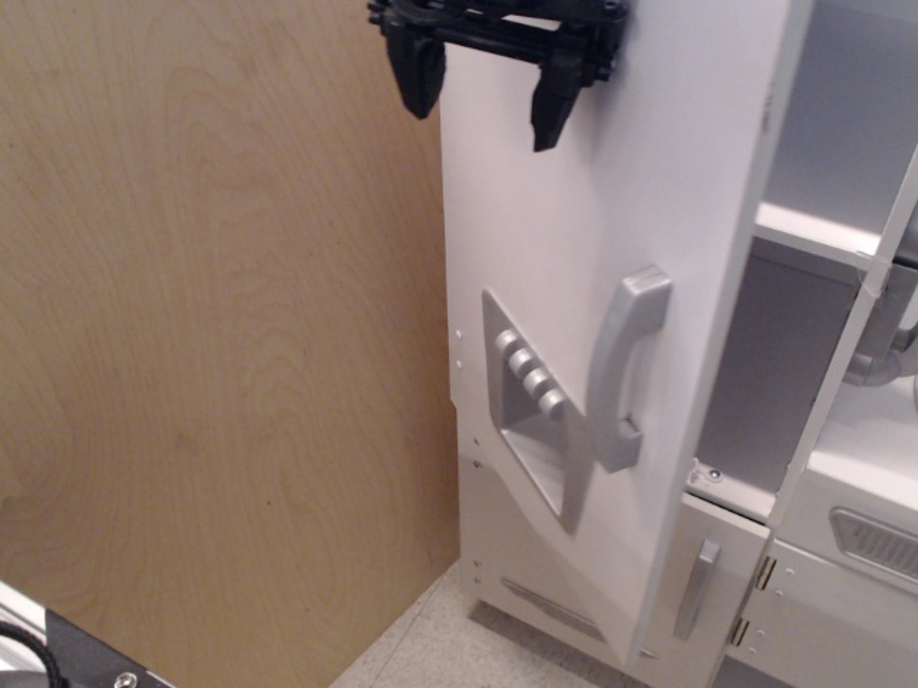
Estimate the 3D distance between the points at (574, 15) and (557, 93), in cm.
3.1
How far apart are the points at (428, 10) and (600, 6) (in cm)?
7.1
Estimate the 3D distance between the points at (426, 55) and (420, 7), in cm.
2.1
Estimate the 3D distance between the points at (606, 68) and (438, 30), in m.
0.069
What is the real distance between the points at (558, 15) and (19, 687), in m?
0.284
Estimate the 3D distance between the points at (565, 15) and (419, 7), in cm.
6.5
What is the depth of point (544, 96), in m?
0.342
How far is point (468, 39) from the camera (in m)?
0.346
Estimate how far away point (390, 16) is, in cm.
34.1
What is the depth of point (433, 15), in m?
0.346
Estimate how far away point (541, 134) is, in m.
0.361
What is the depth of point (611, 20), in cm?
31.5
